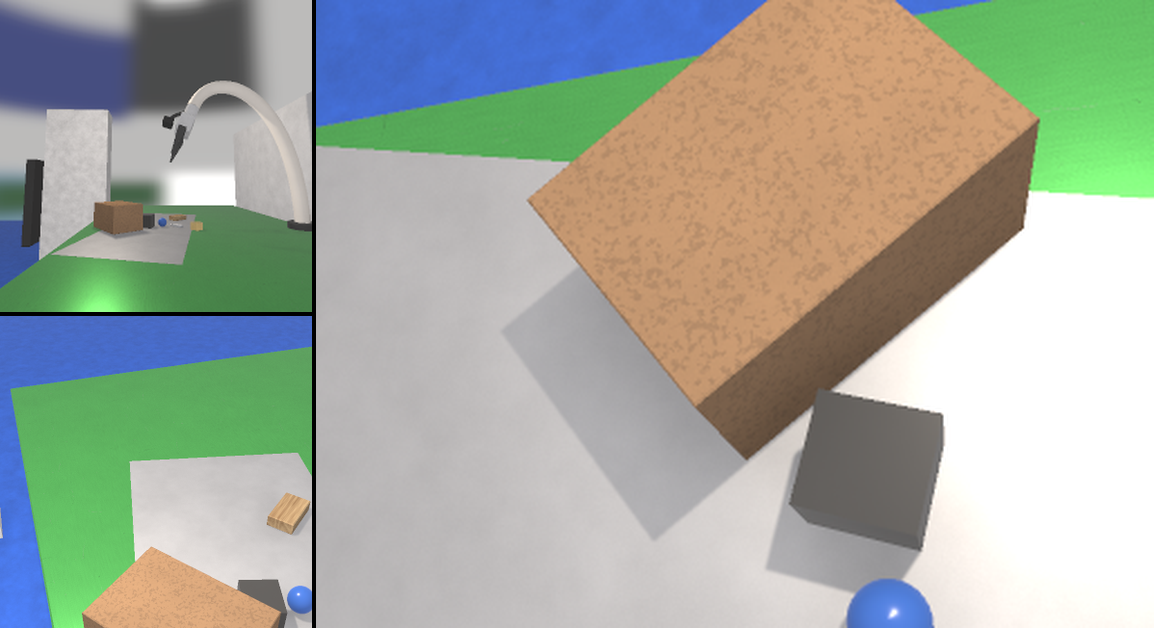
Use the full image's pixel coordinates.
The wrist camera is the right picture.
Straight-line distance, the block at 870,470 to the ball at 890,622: 4.9cm.
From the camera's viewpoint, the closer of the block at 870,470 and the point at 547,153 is the block at 870,470.
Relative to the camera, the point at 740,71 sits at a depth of 32.6cm.
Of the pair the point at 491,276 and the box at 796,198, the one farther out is the point at 491,276.
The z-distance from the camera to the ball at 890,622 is 29.8cm.
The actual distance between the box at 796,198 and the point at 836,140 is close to 2.4cm.
